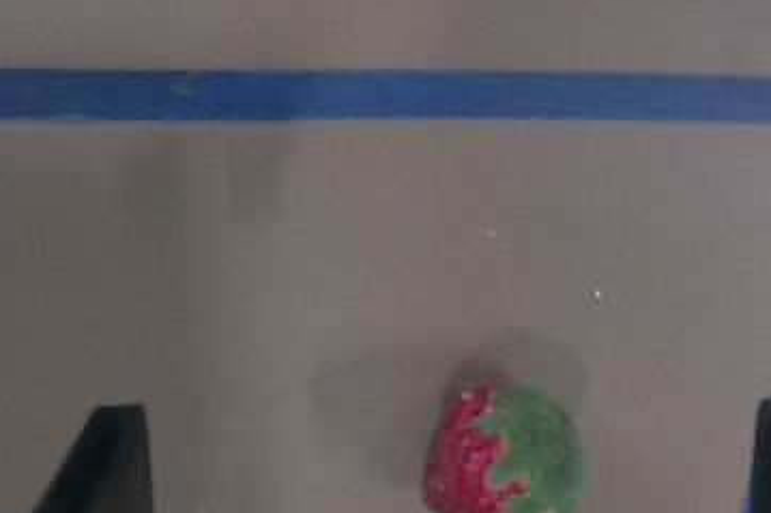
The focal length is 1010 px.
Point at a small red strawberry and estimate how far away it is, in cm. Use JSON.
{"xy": [503, 466], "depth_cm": 19.4}
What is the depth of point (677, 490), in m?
0.238
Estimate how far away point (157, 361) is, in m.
0.203
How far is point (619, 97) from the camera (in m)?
0.201
